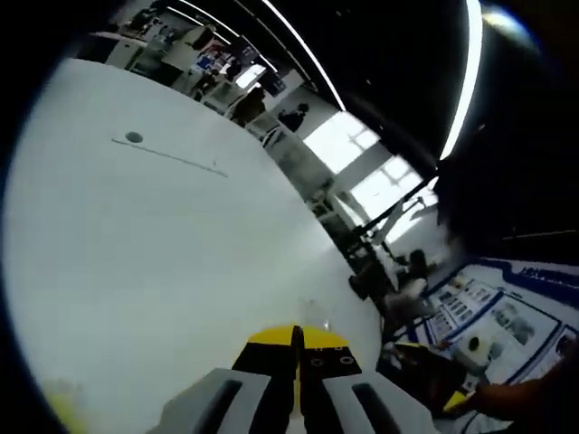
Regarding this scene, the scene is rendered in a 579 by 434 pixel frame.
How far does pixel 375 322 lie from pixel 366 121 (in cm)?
512.8

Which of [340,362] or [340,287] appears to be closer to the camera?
[340,362]

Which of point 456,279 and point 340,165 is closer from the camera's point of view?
point 456,279

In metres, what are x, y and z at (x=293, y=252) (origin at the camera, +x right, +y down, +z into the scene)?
(-0.013, 0.037, 0.432)

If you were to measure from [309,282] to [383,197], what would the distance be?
14.746 ft

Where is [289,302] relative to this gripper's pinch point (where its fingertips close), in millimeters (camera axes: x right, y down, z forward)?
(-13, 59, 179)

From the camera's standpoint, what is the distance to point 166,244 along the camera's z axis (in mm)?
186

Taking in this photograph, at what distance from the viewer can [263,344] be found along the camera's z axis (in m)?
0.083

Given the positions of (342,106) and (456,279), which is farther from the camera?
(342,106)

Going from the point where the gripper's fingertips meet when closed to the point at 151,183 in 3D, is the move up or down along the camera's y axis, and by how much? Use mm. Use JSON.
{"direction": "up", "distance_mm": 126}

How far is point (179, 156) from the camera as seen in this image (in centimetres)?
30.2

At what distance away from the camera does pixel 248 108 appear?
7.779 ft

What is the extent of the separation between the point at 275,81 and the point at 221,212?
351.3 cm

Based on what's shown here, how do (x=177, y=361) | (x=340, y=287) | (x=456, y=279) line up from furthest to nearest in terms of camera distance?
(x=456, y=279) > (x=340, y=287) > (x=177, y=361)

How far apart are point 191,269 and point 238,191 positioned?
0.854 ft

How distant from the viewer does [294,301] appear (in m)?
0.312

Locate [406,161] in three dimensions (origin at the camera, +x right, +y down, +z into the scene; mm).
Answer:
(2679, -1868, 3978)

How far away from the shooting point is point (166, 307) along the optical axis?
14.1cm

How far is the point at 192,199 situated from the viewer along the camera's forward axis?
0.269 meters

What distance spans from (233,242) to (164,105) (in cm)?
51.3

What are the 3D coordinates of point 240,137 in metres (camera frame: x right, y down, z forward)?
(-0.260, -0.434, 0.737)

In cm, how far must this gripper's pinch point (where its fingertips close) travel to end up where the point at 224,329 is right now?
10.9

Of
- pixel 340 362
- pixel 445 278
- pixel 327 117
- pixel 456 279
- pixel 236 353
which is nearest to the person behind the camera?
pixel 340 362

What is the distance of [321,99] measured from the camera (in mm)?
4688

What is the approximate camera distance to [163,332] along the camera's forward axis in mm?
123

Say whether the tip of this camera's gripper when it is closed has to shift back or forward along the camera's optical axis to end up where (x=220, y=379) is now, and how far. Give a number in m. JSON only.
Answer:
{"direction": "back", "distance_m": 0.074}

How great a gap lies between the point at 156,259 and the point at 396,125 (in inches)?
177.62
